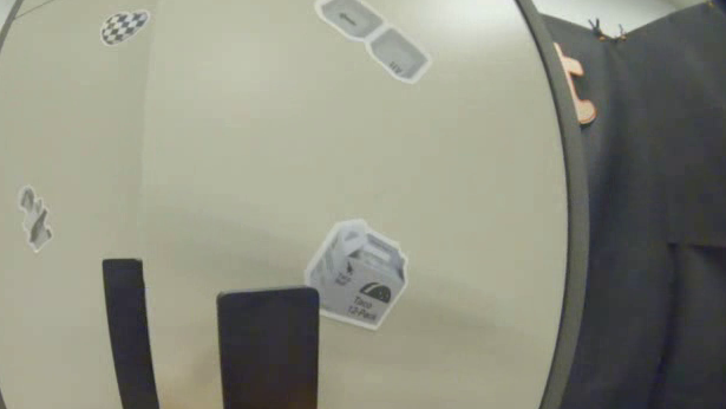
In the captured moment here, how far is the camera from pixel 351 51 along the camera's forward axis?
0.658 feet

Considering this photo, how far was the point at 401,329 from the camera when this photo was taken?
20.3 cm

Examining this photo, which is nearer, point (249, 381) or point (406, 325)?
point (249, 381)

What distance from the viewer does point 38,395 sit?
206 mm

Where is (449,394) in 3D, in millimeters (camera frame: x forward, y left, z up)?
(211, -62, -131)

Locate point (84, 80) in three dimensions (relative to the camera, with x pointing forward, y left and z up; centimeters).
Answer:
(24.3, 21.8, 13.6)

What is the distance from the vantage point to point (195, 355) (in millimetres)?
136

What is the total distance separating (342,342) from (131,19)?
1.113ft

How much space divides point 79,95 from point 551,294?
394mm

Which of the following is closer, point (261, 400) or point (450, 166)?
point (261, 400)

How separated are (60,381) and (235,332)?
26.8 centimetres

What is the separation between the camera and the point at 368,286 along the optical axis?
0.196 metres

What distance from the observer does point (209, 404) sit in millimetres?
133

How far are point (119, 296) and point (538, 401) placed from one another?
0.304 m

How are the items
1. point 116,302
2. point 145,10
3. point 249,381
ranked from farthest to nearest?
point 145,10 → point 116,302 → point 249,381

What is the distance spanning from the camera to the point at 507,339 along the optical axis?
0.727 ft

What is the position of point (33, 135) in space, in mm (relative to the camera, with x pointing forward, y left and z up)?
(233, 270, 90)

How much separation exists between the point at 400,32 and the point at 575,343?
0.841ft

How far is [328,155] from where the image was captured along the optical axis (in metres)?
0.189

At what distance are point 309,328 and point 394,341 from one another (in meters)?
0.106

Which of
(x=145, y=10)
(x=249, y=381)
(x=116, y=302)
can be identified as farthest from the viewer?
(x=145, y=10)

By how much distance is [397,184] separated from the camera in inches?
8.09

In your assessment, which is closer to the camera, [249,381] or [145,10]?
[249,381]
